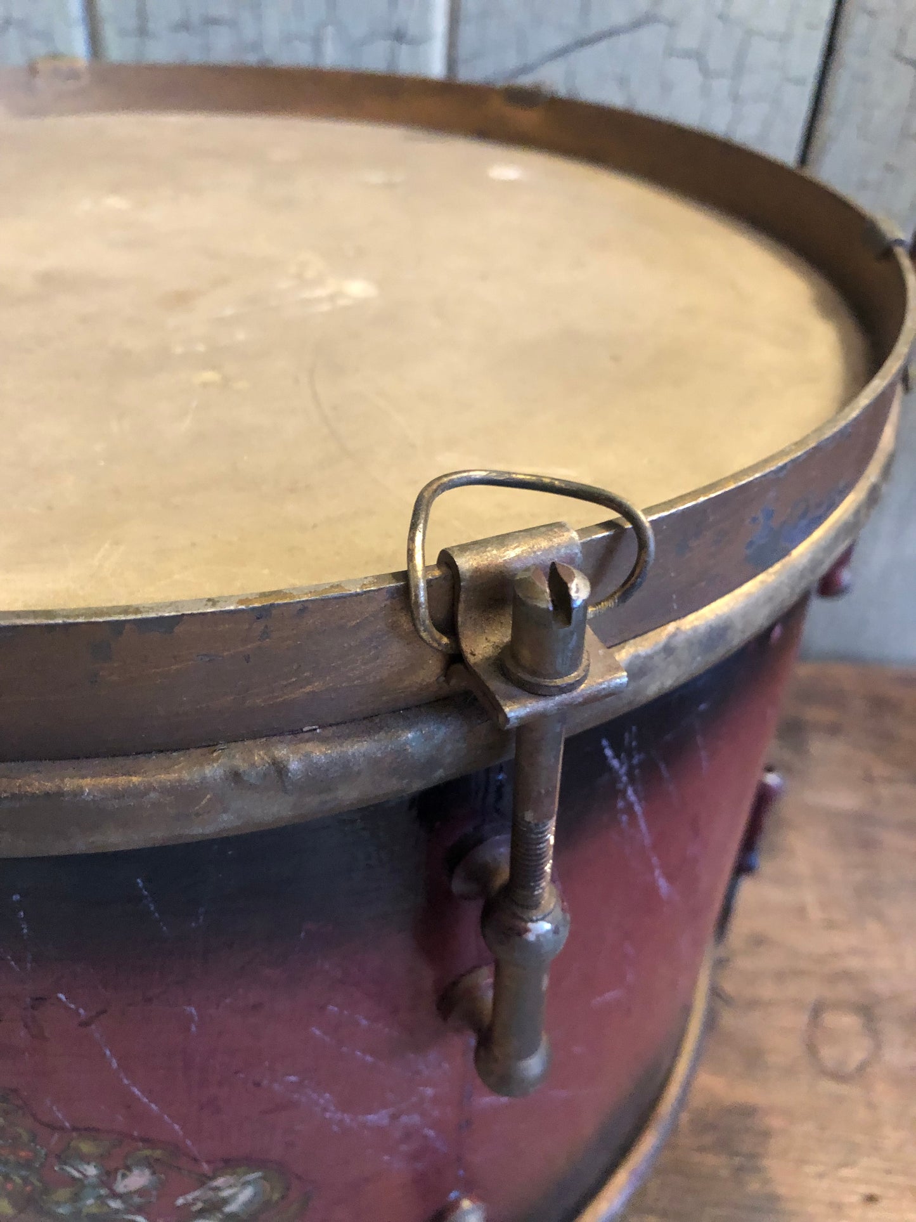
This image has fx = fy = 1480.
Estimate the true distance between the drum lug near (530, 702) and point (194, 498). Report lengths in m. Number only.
0.077
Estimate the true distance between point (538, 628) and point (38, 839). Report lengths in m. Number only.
0.080
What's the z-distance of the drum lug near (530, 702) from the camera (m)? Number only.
0.209
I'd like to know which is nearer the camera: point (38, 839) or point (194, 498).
point (38, 839)
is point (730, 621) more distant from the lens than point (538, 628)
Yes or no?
Yes
